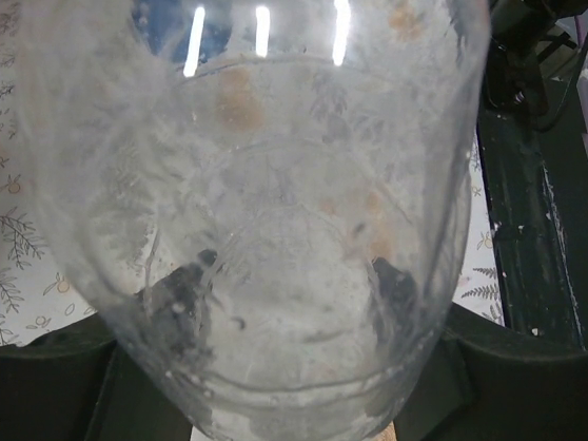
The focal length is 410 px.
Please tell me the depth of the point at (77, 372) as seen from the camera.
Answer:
approx. 6.2 centimetres
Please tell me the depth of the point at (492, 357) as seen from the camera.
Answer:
approx. 6.1 centimetres
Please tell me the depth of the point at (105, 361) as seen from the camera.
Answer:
approx. 7.1 centimetres
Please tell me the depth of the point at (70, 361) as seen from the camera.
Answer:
approx. 6.1 centimetres
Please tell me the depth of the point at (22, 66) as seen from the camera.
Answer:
approx. 34.2 centimetres
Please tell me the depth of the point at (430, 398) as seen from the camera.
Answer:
approx. 8.5 centimetres
